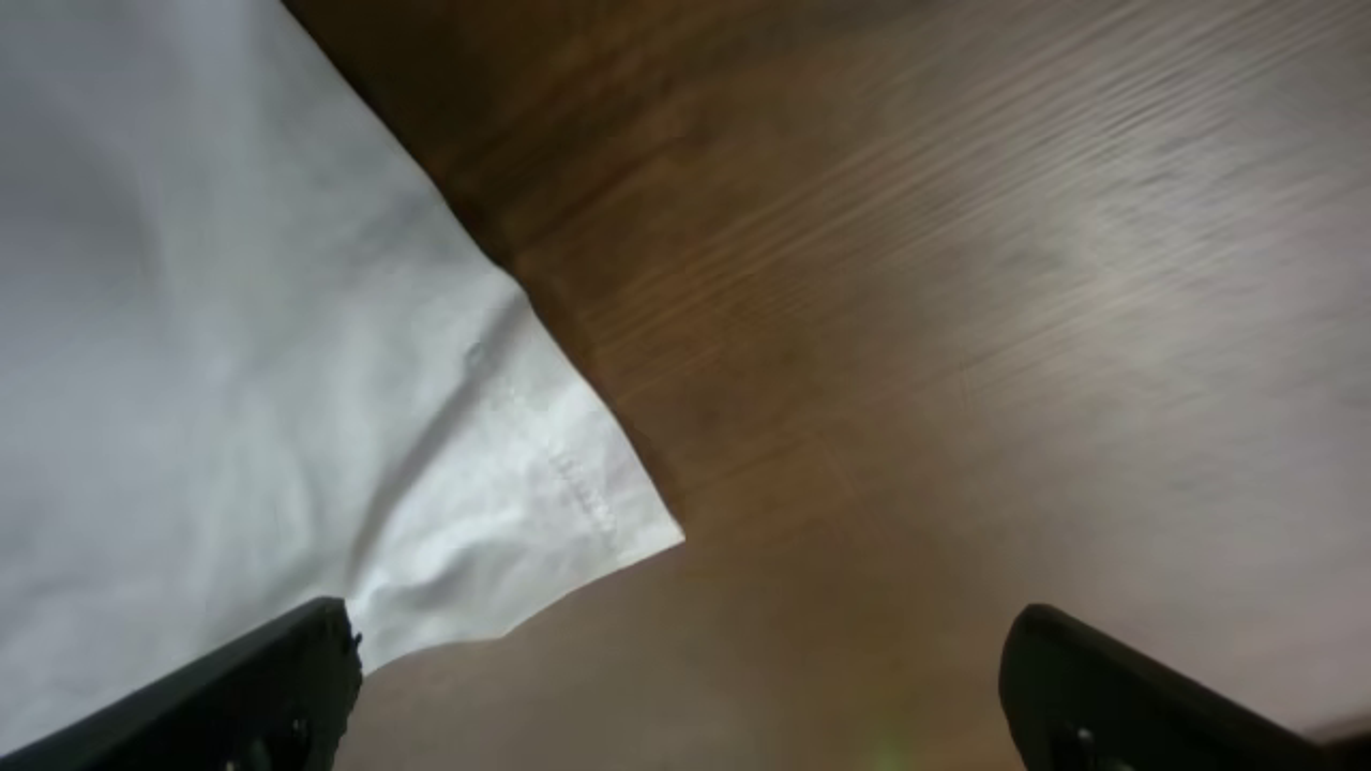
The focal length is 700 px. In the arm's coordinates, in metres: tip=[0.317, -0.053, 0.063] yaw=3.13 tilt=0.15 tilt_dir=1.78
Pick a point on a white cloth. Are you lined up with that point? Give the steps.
White cloth: at (307, 425)
Going straight down, the gripper lands at: (670, 365)
Error right in the picture ≈ -0.085 m
Error up in the picture ≈ -0.015 m
Picture right, in the arm's axes = (cos(yaw), sin(yaw)) = (cos(3.13), sin(3.13)) = (-1.000, 0.012)
Picture up, in the arm's axes = (-sin(yaw), cos(yaw)) = (-0.012, -1.000)
Move = error right × picture right + error up × picture up = -0.085 × (-1.000, 0.012) + (-0.015) × (-0.012, -1.000) = (0.085, 0.014) m
Target = tip + move = (0.317, -0.053) + (0.085, 0.014) = (0.402, -0.039) m
Distance to move = √(0.085² + 0.014²) = 0.086 m
Lined up (within 0.02 m)? 0.086 ≥ 0.02, so no
